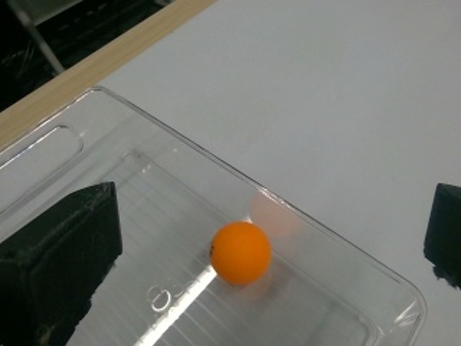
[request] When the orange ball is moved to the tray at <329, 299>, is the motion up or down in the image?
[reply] down
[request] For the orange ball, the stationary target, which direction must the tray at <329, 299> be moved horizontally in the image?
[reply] left
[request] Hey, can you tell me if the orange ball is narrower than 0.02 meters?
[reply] No.
